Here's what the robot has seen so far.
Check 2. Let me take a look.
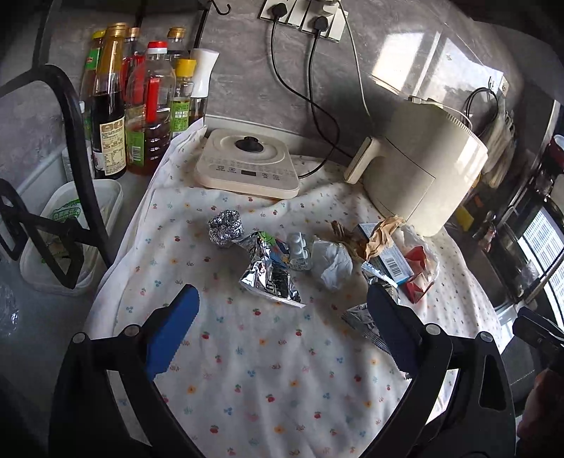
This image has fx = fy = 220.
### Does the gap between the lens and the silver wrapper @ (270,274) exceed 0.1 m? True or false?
True.

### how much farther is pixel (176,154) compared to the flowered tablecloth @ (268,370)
0.176 m.

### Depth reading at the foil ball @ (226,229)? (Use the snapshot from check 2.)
0.231 m.

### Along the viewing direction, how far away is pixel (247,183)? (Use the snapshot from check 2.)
0.312 m.

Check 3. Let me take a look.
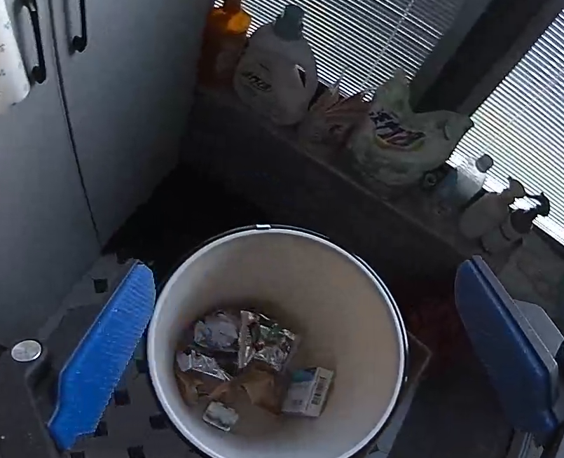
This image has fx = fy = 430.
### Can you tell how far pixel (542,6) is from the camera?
0.521 m.

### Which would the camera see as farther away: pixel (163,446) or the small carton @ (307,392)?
Pixel (163,446).

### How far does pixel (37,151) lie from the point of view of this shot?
0.499 m.

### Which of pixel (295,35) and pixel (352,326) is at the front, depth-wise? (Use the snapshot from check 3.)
Pixel (352,326).

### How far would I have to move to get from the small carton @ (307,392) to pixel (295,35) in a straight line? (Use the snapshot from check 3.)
0.586 m.

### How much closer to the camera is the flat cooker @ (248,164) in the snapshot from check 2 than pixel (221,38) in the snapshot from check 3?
0.414 m.

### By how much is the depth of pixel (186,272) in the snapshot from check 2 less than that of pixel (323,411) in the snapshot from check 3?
0.289 m.

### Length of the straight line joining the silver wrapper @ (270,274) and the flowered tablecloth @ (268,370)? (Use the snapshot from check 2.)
0.097 m.

